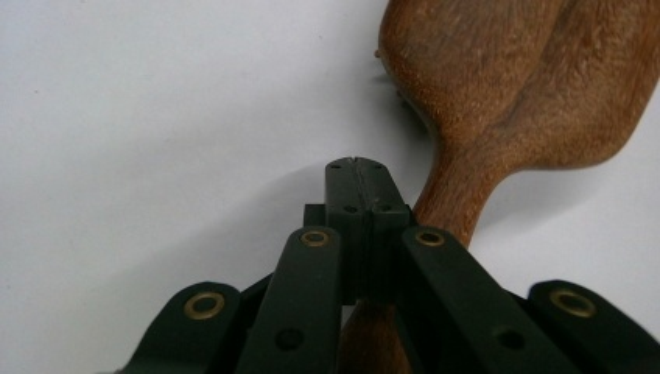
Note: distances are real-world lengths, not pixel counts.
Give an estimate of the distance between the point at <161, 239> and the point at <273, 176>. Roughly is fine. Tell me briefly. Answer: 41 millimeters or so.
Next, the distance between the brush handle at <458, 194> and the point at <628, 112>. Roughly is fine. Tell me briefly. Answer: Looks like 53 millimeters.
